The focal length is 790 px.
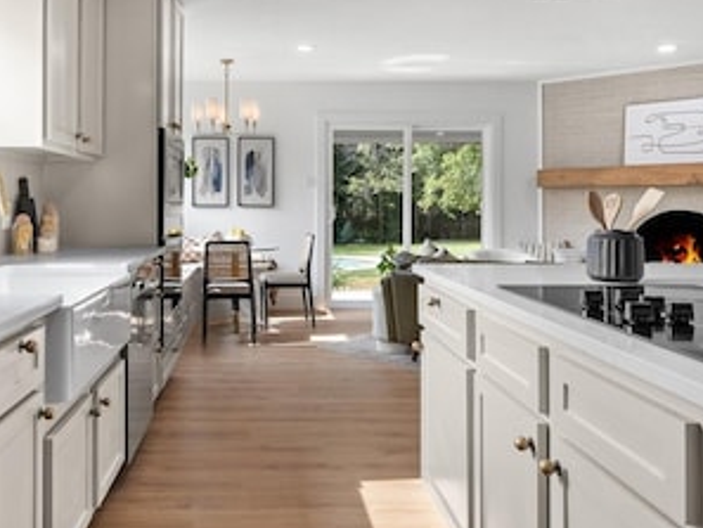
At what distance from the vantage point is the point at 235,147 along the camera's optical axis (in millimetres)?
8196

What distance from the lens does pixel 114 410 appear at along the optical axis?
280cm

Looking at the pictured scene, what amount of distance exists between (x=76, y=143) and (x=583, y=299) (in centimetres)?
244

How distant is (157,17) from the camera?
4.14 meters

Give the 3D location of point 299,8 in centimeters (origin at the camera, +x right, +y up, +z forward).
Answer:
(-35, 167, 508)

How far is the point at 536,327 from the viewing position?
1633mm

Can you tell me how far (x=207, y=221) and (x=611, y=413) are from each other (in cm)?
719

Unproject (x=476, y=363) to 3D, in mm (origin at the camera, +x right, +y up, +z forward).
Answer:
(318, -256, 2136)

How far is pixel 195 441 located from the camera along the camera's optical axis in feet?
11.7

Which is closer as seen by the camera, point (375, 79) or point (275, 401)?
point (275, 401)

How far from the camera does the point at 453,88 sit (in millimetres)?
8559

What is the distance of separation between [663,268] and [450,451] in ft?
3.00

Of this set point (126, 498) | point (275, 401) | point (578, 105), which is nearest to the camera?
point (126, 498)

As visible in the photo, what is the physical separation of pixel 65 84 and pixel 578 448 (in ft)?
8.59

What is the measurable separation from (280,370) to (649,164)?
15.0 ft

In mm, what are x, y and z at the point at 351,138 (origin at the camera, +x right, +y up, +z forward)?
(-24, 1359, 8537)

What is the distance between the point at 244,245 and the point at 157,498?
353 cm

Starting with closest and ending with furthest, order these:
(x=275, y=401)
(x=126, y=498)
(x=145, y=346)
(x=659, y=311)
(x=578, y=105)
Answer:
(x=659, y=311)
(x=126, y=498)
(x=145, y=346)
(x=275, y=401)
(x=578, y=105)

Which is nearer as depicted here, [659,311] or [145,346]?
[659,311]

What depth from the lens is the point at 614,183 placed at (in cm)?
795

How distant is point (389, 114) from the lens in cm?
849

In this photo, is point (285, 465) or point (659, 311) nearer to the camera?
point (659, 311)

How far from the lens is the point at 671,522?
1163 millimetres
